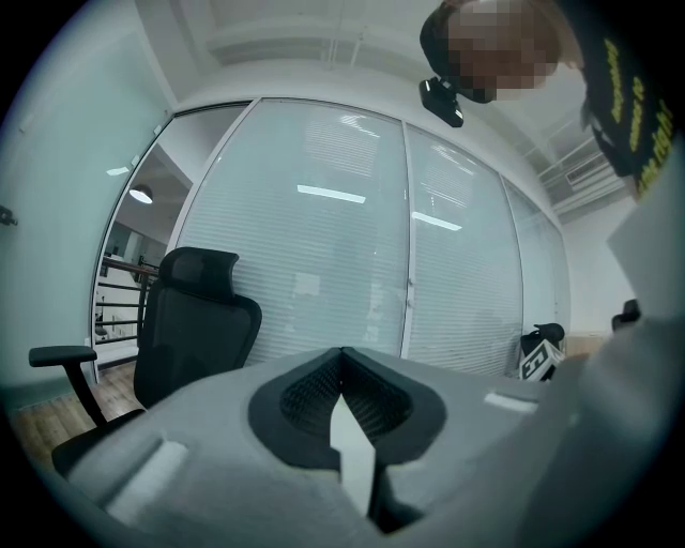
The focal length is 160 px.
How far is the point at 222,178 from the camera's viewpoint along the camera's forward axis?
635 mm

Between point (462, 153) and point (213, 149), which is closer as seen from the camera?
point (213, 149)

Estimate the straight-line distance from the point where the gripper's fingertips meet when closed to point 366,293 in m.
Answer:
0.56

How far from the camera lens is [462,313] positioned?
2.364ft

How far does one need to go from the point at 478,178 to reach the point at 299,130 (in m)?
1.37

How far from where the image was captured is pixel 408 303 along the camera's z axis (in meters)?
0.67

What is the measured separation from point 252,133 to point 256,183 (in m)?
0.42

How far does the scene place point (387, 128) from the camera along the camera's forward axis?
877mm

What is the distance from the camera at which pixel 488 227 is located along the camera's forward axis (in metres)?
0.87

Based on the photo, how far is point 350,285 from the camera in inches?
25.93

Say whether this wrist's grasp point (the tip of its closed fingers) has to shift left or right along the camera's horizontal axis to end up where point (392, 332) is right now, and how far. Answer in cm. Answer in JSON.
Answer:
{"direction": "right", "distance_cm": 19.9}

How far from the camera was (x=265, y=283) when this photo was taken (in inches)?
23.94

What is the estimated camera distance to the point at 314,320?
61.5 cm

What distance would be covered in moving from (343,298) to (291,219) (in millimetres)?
399

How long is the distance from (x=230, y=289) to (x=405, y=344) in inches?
27.21

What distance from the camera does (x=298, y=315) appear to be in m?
0.61

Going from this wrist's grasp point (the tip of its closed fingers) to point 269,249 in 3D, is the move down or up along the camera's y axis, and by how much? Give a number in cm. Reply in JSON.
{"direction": "up", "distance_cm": 14.4}

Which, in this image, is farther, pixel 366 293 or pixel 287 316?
pixel 366 293

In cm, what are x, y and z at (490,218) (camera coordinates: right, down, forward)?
(105.7, -38.1, 89.3)

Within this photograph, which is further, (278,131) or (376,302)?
(278,131)

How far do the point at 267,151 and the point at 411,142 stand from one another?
925 millimetres

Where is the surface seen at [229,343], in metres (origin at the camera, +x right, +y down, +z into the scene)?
(-0.355, 0.222, 0.418)

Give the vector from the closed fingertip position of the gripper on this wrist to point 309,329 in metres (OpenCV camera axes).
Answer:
(-0.141, 0.172, 0.497)

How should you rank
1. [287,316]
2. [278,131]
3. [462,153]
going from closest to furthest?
1. [287,316]
2. [278,131]
3. [462,153]

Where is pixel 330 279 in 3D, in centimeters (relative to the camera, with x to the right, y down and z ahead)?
(-5.5, 3.3, 65.0)

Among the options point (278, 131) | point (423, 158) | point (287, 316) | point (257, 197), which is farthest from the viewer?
point (423, 158)

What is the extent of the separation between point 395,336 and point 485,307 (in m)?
0.62
